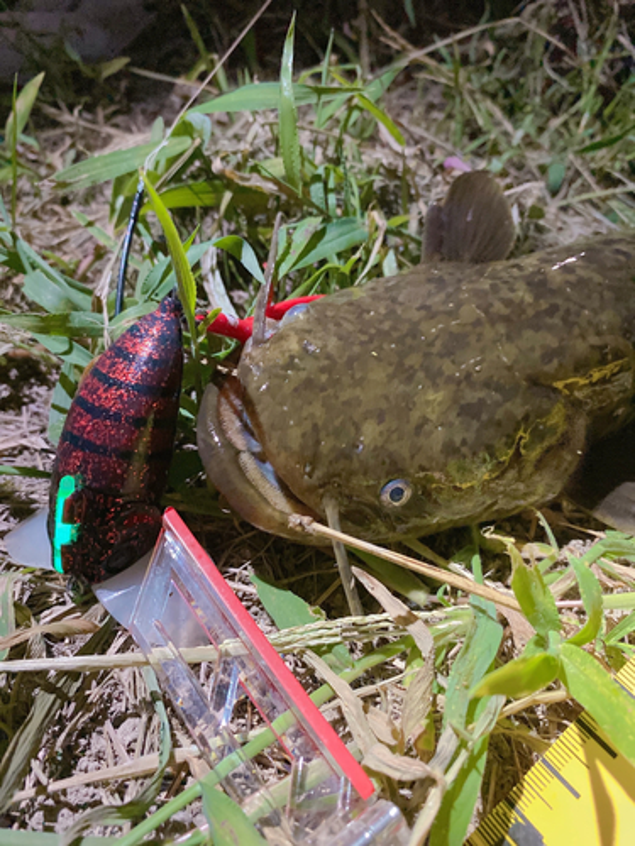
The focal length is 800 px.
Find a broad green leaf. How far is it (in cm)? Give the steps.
Pixel: (288, 115)
Edge pixels: (292, 186), (293, 14)
Apparent span = √((293 - 292)² + (186 - 14)²) = 172 px
Physical span ≈ 4.9 cm
Depth = focal length · physical span / apparent span = 800 · 4.9 / 172 = 22.8 cm
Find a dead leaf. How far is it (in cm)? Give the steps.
Pixel: (424, 647)
Edge pixels: (358, 567), (424, 728)
Apparent span = √((424 - 358)² + (728 - 567)²) = 174 px
Physical span ≈ 3.6 cm
Depth = focal length · physical span / apparent span = 800 · 3.6 / 174 = 16.6 cm
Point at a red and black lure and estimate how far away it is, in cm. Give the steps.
Pixel: (119, 449)
Edge pixels: (85, 577), (166, 296)
Apparent span = √((166 - 85)² + (577 - 296)²) = 292 px
Physical span ≈ 6.6 cm
Depth = focal length · physical span / apparent span = 800 · 6.6 / 292 = 18.1 cm
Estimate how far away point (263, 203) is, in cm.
24.9
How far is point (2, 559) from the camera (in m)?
0.199
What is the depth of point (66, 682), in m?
0.179
